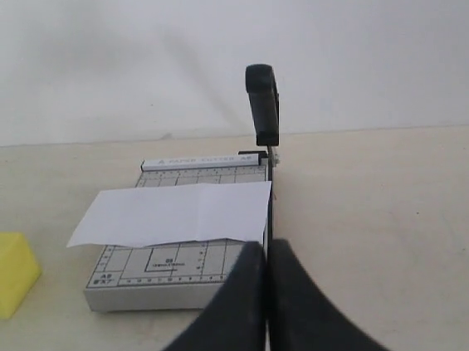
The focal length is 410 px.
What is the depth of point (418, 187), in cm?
54.4
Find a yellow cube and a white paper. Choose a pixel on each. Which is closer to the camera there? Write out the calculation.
Yellow cube: at (19, 265), depth ≈ 42.9 cm
White paper: at (141, 216), depth ≈ 47.6 cm
Compare the depths: 42.9 < 47.6
Closer to the camera: yellow cube
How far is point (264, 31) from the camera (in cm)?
60.2
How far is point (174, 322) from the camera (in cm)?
39.7
